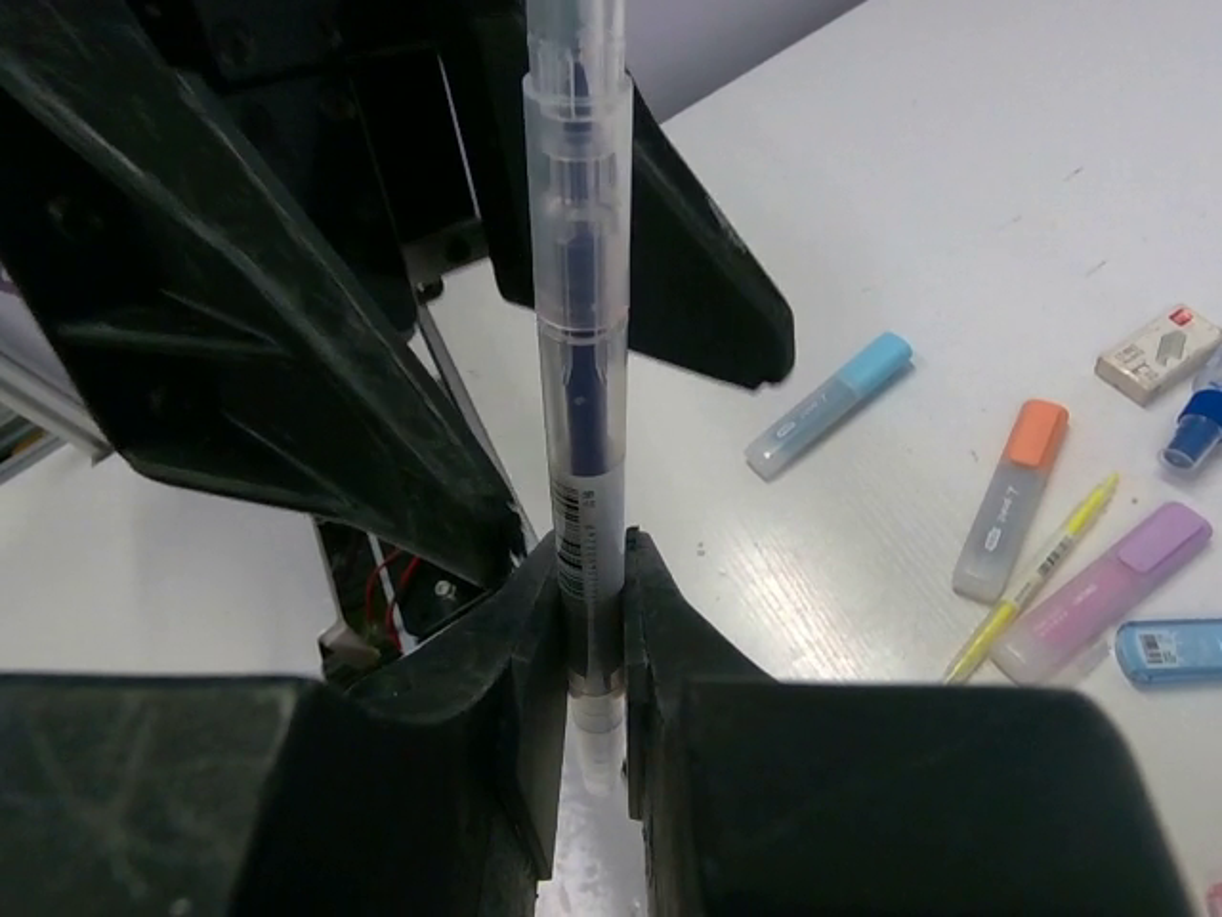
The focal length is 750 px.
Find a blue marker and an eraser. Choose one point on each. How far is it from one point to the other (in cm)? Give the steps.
Blue marker: at (863, 377), depth ≈ 44.3 cm
Eraser: at (1156, 358), depth ≈ 39.1 cm
Gap across the image ≈ 13.9 cm
Depth gap = 44.3 - 39.1 = 5.2 cm
Straight-line distance = √(gap across the image² + depth gap²) = √(13.9² + 5.2²) = 14.8 cm
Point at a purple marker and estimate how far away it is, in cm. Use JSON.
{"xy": [1072, 619], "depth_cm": 34.2}
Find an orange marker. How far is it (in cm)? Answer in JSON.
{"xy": [1016, 488], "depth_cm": 38.1}
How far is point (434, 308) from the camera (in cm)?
63.5
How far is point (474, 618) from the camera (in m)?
0.099
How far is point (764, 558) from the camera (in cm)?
41.8
